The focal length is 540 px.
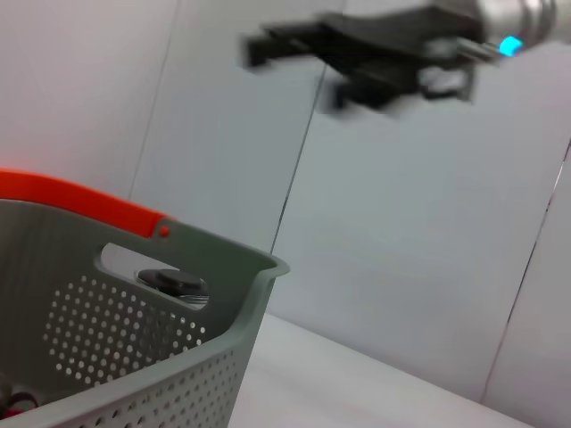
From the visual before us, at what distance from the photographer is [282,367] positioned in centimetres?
70.9

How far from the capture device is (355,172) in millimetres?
881

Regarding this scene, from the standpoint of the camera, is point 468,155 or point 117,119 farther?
point 468,155

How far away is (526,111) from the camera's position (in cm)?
79.9

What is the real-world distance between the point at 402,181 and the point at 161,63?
1.460 ft

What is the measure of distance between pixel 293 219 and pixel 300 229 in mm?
20

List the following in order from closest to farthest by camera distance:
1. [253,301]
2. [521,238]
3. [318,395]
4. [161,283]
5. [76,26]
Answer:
1. [253,301]
2. [76,26]
3. [161,283]
4. [318,395]
5. [521,238]

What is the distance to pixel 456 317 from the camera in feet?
2.76

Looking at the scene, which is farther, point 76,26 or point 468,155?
point 468,155

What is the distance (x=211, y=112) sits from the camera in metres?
0.67

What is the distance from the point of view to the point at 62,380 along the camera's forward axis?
46.7cm

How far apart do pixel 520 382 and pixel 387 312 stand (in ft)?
0.70

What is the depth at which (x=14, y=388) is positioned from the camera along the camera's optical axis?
0.47 metres

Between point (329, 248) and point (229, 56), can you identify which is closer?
point (229, 56)

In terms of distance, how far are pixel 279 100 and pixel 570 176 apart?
1.428 ft

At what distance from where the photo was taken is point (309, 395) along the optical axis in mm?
646

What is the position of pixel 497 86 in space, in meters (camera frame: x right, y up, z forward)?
(0.320, 0.192, 0.809)

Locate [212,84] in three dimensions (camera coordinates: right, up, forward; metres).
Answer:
(-0.080, 0.159, 0.651)

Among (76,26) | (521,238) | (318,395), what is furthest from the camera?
(521,238)

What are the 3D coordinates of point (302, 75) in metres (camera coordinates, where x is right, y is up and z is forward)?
(0.034, 0.220, 0.845)

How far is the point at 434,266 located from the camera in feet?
2.79

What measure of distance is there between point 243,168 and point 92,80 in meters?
0.32

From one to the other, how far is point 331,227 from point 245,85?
295 mm
